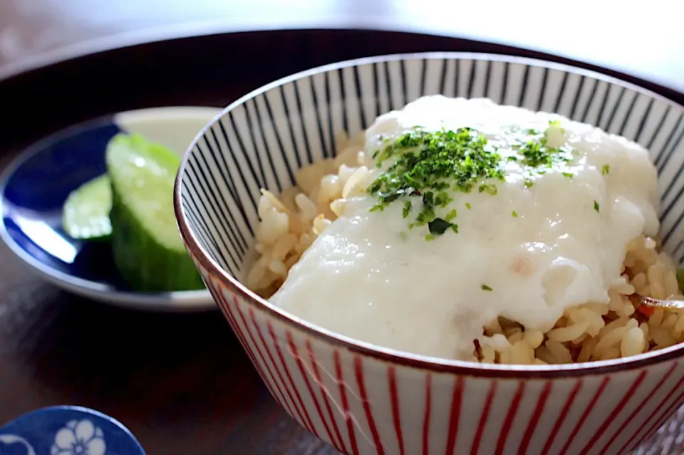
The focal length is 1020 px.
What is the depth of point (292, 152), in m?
0.264
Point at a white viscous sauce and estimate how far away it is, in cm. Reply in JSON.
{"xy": [484, 244], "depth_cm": 20.3}
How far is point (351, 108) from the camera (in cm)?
27.0
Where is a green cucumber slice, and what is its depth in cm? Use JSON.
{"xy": [146, 216], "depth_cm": 29.1}
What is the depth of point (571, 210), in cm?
20.9
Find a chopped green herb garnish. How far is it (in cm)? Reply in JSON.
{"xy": [453, 170], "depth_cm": 21.5}
